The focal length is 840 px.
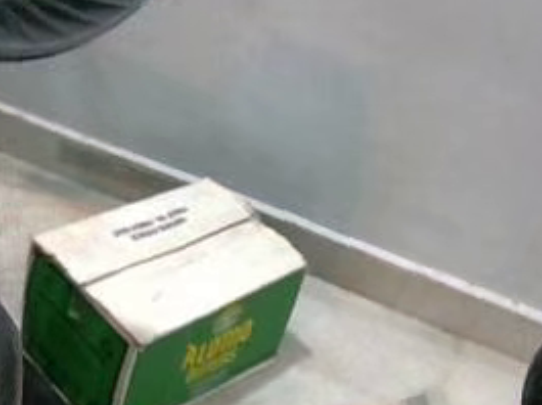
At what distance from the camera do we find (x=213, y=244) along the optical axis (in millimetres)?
965

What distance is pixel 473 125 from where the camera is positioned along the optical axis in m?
1.030

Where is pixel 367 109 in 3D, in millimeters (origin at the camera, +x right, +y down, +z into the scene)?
(119, -112, 1064)

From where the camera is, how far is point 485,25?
967 millimetres

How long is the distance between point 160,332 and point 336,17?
434 mm

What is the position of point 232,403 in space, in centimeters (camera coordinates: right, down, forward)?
(-4.8, 25.0, 100.3)

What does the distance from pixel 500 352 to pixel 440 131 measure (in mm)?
344

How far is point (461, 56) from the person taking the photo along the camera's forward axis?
0.991 meters

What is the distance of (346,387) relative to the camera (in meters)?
1.063

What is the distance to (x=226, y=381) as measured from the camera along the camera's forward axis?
1.008 m

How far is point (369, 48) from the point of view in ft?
3.350

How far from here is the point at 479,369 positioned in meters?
1.142

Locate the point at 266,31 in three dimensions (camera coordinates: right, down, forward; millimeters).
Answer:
(-6, -206, 1053)

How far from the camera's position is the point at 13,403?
0.317ft

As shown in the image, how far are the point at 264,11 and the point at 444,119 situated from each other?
0.255m

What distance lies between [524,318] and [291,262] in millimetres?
369
